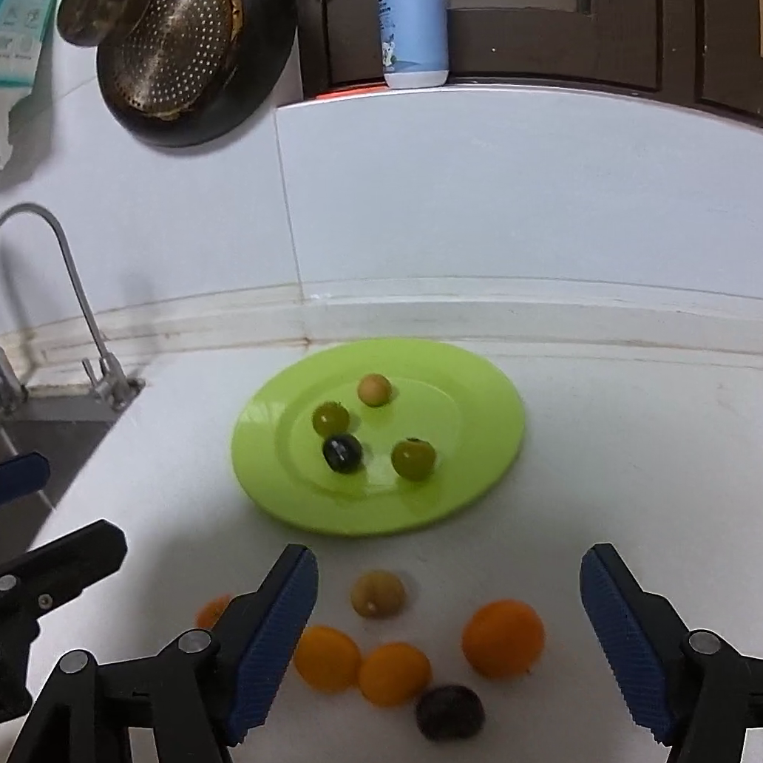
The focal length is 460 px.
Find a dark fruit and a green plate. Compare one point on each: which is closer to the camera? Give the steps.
Dark fruit: pixel (448, 713), depth ≈ 17.0 cm
Green plate: pixel (452, 399), depth ≈ 36.8 cm
Compare the depths: 17.0 < 36.8
Answer: dark fruit
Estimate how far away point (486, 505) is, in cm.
29.3
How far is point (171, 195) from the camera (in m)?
0.369
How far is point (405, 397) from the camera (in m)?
0.374
